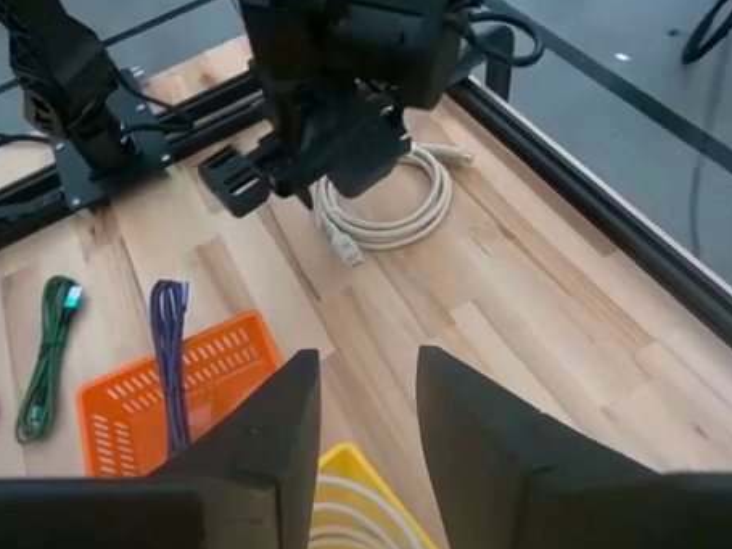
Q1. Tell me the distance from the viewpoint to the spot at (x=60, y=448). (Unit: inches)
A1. 16.2 in

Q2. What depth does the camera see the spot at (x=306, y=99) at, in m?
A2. 0.344 m

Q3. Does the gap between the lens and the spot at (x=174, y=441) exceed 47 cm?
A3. no

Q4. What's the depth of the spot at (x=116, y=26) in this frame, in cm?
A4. 235.5 cm

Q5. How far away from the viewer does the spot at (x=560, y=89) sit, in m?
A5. 1.814 m

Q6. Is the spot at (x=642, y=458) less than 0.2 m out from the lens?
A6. no

